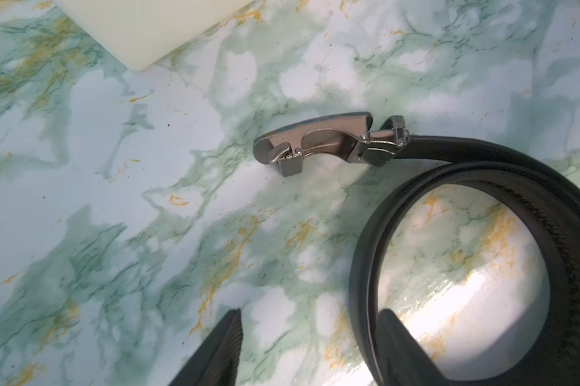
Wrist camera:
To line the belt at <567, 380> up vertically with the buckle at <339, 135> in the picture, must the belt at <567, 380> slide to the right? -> No
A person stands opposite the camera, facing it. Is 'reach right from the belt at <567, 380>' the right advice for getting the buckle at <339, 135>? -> Yes
